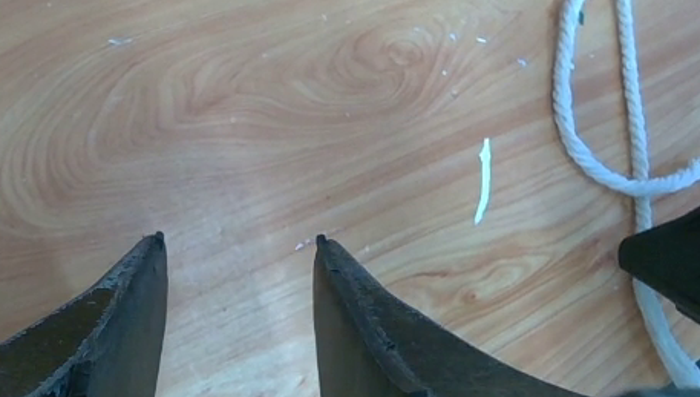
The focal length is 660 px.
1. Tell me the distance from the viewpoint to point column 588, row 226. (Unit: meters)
0.287 m
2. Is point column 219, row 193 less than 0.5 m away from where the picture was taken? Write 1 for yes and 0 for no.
1
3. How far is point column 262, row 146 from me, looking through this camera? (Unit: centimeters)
21.5 cm
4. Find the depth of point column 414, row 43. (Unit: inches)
9.9 in
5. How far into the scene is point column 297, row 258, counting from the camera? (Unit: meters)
0.217 m
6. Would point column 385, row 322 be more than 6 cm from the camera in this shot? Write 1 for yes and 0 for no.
1
